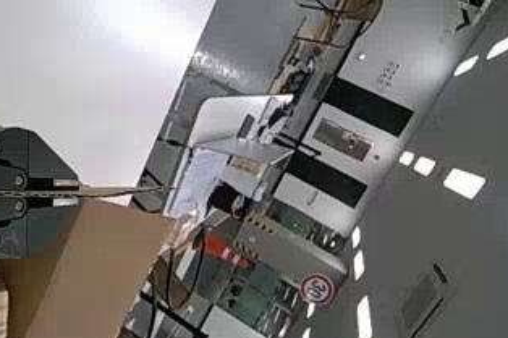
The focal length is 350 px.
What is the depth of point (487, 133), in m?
4.765
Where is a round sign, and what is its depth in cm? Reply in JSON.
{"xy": [317, 287], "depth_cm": 483.4}
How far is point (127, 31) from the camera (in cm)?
37.3
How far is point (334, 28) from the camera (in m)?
4.805
